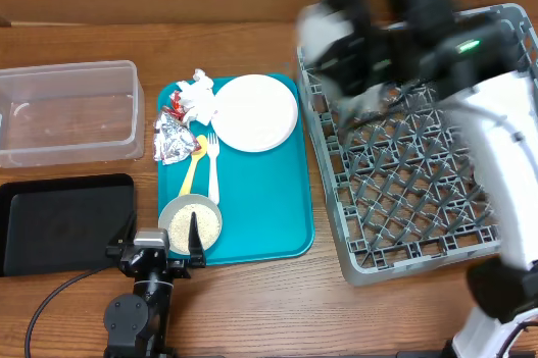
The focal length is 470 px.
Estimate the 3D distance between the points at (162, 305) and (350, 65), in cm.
42.6
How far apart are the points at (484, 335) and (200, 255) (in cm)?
41.0
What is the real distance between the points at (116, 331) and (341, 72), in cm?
44.5
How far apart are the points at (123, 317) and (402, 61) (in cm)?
46.0
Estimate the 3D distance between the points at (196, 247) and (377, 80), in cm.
35.8
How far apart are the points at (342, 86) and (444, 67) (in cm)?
16.6
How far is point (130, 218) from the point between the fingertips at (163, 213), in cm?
5.3
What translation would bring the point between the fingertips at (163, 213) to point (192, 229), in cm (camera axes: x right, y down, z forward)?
5.3, 2.3, -3.3
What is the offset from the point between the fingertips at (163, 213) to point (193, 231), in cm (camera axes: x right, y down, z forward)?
5.5, 2.5, -3.4
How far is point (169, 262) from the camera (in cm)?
69.6
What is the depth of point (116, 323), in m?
0.585
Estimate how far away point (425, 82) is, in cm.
45.4
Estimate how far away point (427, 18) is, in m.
0.466
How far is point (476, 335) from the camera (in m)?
0.602
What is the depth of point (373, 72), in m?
0.558
